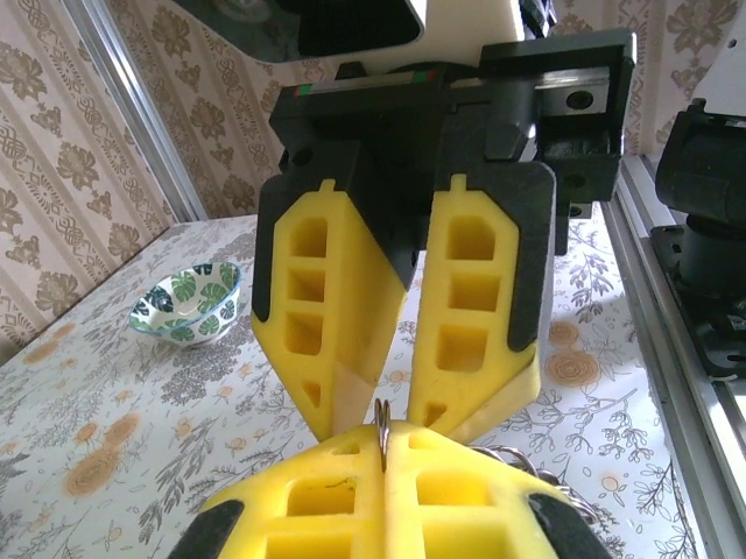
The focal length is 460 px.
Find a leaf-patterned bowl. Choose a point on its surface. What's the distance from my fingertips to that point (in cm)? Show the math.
Where the fingertips would meet: at (385, 446), depth ≈ 9.4 cm
Leaf-patterned bowl: at (187, 301), depth ≈ 52.8 cm
Ahead = object depth − fingertip depth = 52.8 − 9.4 = 43.4 cm
Right of the fingertips ≈ -22.3 cm
Down from the fingertips ≈ -1.0 cm
Distance = √(ahead² + right² + down²) = √(43.4² + (-22.3)² + (-1.0)²) = 48.8 cm
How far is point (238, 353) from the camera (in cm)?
46.5
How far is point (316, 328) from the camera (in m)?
0.114
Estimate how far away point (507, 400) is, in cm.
9.7
